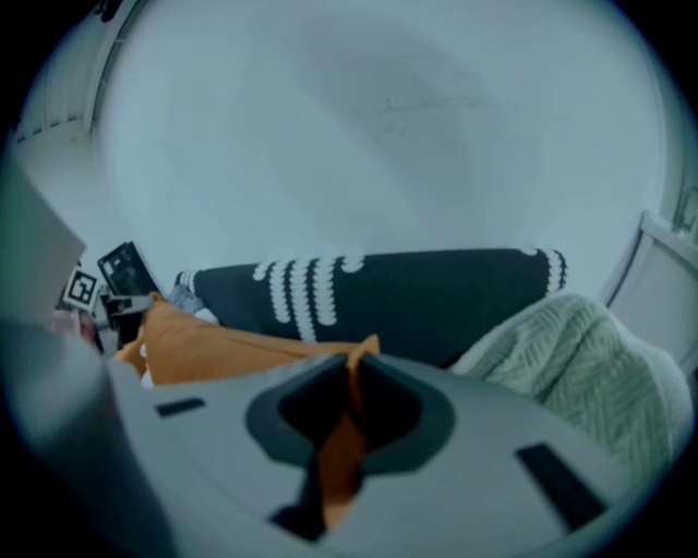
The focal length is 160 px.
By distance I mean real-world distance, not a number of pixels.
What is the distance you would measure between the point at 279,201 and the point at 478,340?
1.814 feet

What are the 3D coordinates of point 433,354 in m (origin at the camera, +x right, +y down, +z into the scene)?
(0.188, 0.187, 0.340)

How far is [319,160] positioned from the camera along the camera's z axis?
0.290 metres

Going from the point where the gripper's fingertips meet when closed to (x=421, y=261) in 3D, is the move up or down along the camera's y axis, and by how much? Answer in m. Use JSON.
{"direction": "up", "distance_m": 0.081}

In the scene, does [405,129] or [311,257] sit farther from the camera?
[311,257]

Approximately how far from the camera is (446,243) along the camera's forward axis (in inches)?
12.49

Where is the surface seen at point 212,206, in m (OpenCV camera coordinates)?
(-0.447, -0.217, 0.403)

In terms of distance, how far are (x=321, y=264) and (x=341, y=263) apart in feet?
0.165

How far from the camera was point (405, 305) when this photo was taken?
322 mm

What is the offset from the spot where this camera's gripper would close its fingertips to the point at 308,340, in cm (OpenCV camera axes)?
(-11.6, 12.7, 31.6)

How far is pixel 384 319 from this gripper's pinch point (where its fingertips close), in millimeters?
252

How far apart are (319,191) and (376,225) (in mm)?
144

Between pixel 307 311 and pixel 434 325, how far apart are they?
0.293m

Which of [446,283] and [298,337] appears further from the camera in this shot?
[298,337]

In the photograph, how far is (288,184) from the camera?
32.9cm

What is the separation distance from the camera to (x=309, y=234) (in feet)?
1.258

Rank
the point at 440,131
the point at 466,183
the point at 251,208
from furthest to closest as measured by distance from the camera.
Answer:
the point at 251,208, the point at 466,183, the point at 440,131

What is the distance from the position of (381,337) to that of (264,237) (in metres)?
0.401

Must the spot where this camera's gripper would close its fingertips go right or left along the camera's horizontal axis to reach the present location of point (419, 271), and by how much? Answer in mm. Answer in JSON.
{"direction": "right", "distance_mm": 137}

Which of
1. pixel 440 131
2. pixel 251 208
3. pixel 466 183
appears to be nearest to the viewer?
pixel 440 131

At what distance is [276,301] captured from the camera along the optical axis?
16.06 inches

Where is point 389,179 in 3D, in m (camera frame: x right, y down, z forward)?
(0.070, -0.182, 0.282)

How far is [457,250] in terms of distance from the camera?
1.014 feet

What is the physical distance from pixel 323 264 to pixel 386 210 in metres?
0.180

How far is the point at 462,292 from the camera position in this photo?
286mm

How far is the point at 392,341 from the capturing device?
14.03 inches

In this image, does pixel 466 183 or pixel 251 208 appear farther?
pixel 251 208
